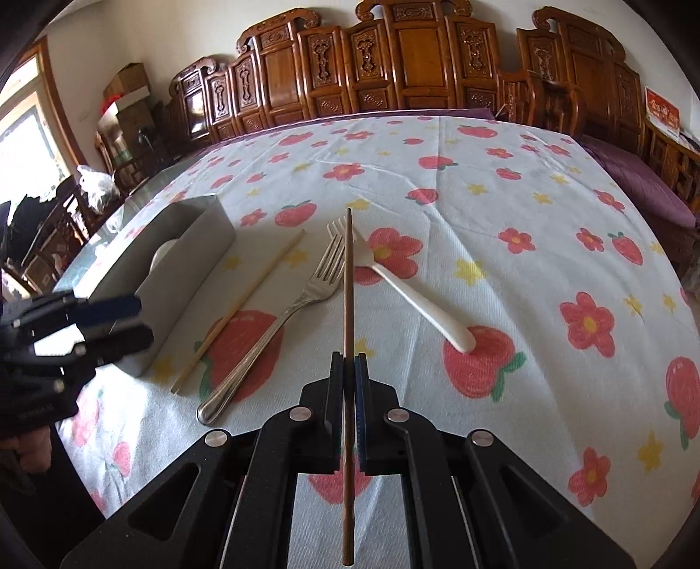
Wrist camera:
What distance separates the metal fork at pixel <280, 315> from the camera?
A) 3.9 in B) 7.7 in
B
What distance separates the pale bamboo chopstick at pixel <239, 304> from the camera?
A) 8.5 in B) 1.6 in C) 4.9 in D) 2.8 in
A
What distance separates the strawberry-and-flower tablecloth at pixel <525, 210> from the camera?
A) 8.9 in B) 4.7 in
A
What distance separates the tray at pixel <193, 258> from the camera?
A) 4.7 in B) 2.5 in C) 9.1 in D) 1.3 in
C
